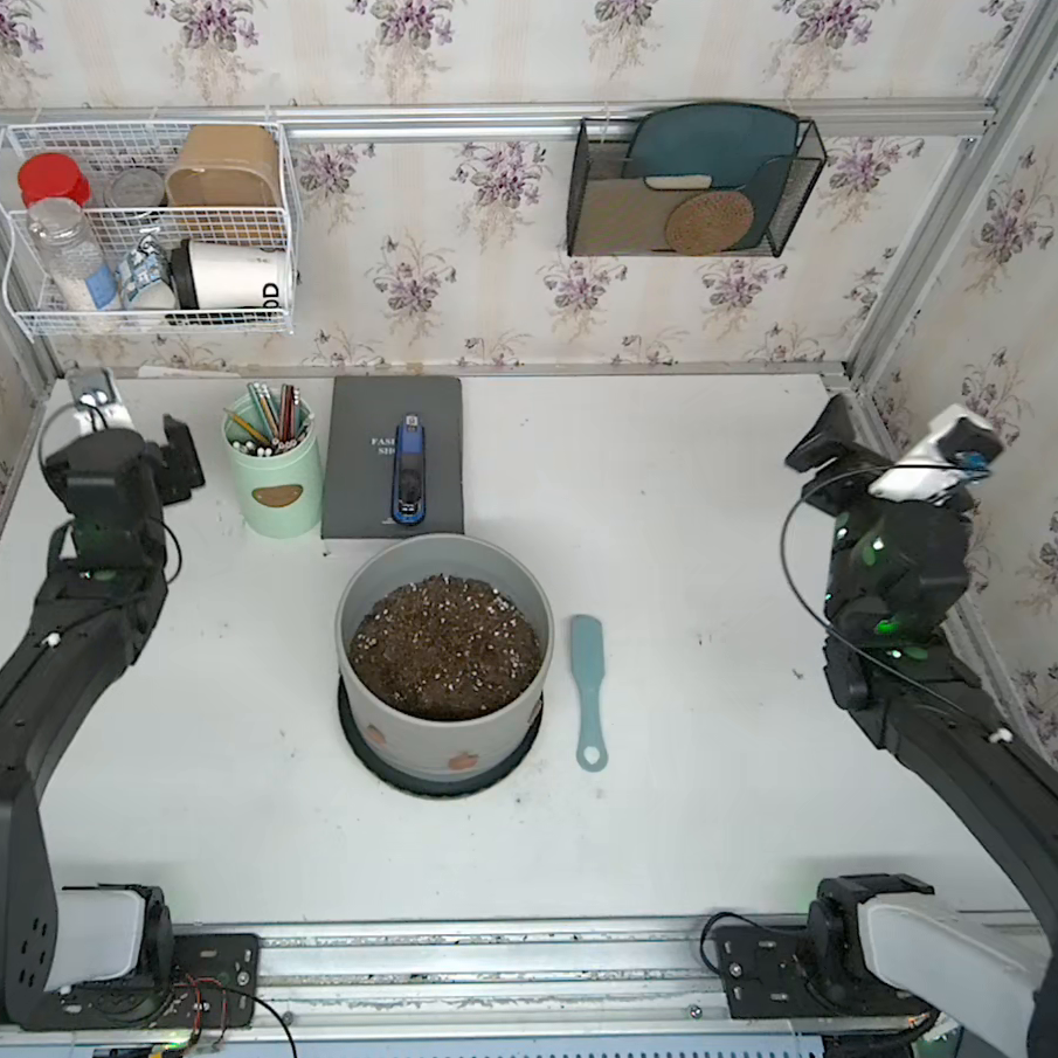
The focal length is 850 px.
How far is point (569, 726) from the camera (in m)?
0.898
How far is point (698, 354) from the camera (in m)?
1.264
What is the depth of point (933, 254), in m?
1.099
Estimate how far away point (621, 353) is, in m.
1.259
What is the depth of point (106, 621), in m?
0.592
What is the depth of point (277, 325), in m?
0.972
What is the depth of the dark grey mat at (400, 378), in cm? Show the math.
Edge pixels: (337, 377), (464, 378)
Physical size ≈ 17.6 cm
Size in the image = √((464 − 337)² + (378 − 377)²) = 127 px
Depth = focal length × physical size ÷ size in the image = 850 × 17.6 ÷ 127 = 117.8 cm
